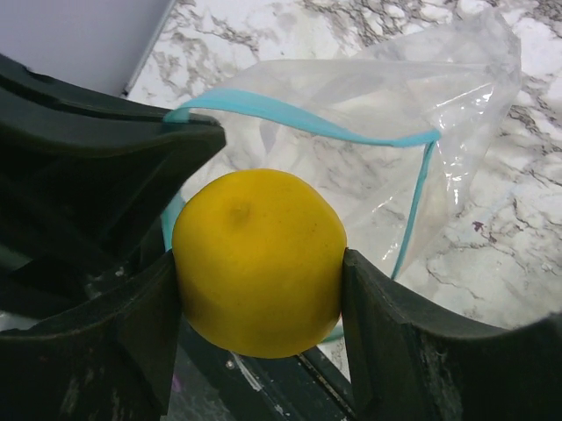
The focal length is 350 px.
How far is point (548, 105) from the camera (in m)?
0.294
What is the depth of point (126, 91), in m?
0.579
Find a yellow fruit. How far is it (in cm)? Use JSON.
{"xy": [260, 241], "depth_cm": 11.5}
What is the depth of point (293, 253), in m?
0.115
